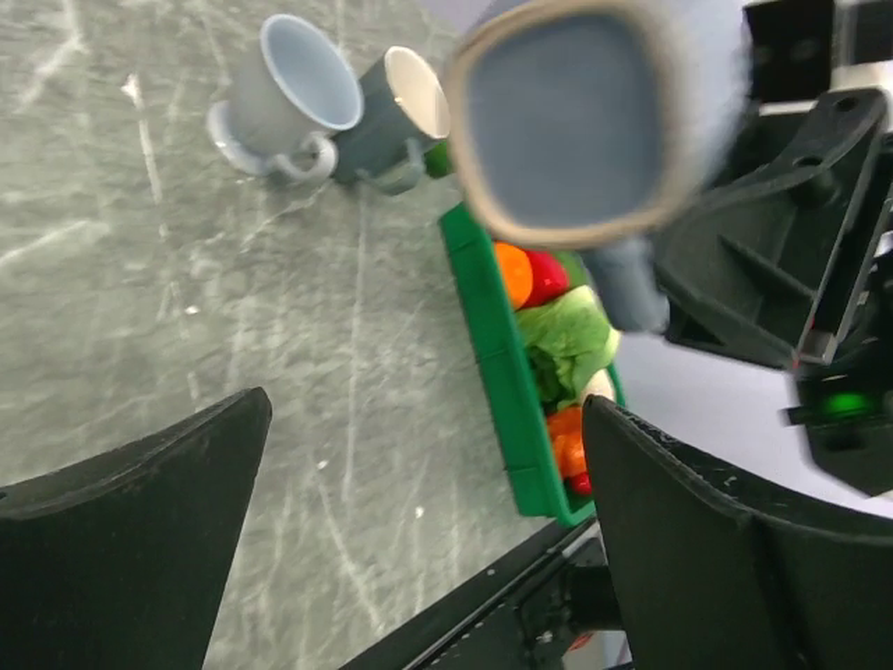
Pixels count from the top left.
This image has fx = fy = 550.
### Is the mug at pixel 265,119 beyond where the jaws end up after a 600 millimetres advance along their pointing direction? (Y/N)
N.

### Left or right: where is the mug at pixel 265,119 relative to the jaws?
Left.

